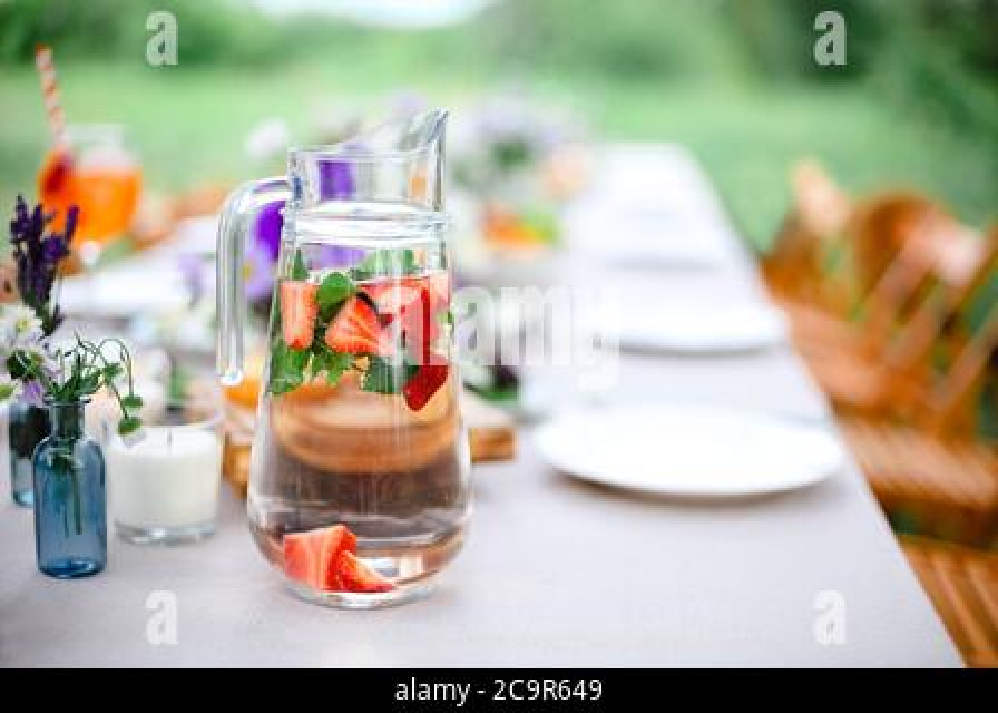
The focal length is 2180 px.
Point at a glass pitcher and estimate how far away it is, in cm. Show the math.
Pixel: (353, 370)
Opposite edges: (353, 139), (357, 607)
Apparent size = √((357 − 353)² + (607 − 139)²) = 468 px
Physical size ≈ 28.7 cm
Distance from the camera = focal length × physical size / apparent size = 2180 × 28.7 / 468 = 133.7 cm
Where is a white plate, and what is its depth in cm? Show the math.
Pixel: (689, 451)
Opposite edges: (537, 442), (843, 457)
Apparent size = √((843 − 537)² + (457 − 442)²) = 306 px
Physical size ≈ 23.6 cm
Distance from the camera = focal length × physical size / apparent size = 2180 × 23.6 / 306 = 168.1 cm
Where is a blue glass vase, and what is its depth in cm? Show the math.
Pixel: (70, 497)
Opposite edges: (67, 404), (72, 575)
Apparent size = √((72 − 67)² + (575 − 404)²) = 171 px
Physical size ≈ 10.9 cm
Distance from the camera = focal length × physical size / apparent size = 2180 × 10.9 / 171 = 139.0 cm
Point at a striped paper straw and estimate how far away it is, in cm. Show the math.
Pixel: (52, 96)
Opposite edges: (41, 45), (63, 150)
Apparent size = √((63 − 41)² + (150 − 45)²) = 107 px
Physical size ≈ 7.9 cm
Distance from the camera = focal length × physical size / apparent size = 2180 × 7.9 / 107 = 161.0 cm
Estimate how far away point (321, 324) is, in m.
1.319
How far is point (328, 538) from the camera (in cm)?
132.7
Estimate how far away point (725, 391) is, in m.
1.979
